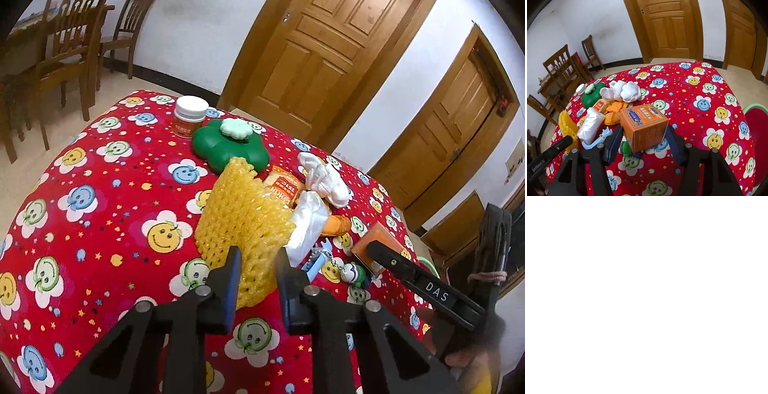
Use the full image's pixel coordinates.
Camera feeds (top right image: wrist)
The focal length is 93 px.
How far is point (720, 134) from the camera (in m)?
0.105
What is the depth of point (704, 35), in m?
0.782
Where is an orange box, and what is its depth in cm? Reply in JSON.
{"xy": [643, 126], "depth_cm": 9.7}
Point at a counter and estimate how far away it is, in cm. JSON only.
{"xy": [700, 84], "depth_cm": 18.5}
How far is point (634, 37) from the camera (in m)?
1.190
